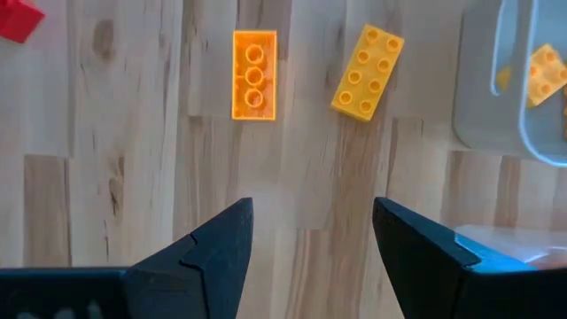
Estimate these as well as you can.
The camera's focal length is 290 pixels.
Question: For the orange block seen at (x=254, y=75), the stationary target, which direction must the yellow block seen at (x=367, y=73) be moved horizontally in the image?
Answer: Left

Question: If the gripper travels 20 cm the way it's pointing, do its fingertips stop short of the point level with the orange block seen at (x=254, y=75)? (yes/no)
Answer: No

